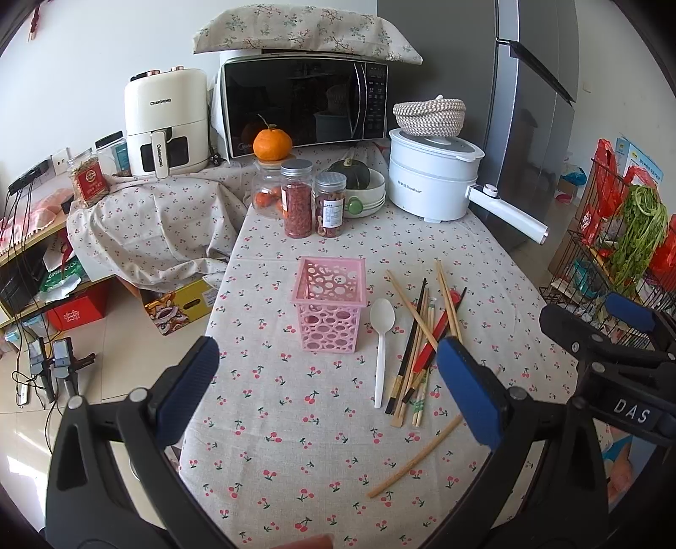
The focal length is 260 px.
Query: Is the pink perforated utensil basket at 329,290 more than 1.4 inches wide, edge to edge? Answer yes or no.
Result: Yes
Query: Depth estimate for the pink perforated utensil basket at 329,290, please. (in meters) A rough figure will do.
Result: Looks like 0.34 meters.
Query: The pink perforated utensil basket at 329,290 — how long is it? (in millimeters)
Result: I make the pink perforated utensil basket at 329,290 about 119 millimeters.
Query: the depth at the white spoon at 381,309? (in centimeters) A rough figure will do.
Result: The camera is 36 centimeters from the white spoon at 381,309.
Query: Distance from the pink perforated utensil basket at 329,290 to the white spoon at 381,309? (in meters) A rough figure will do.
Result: Around 0.08 meters, point to point.
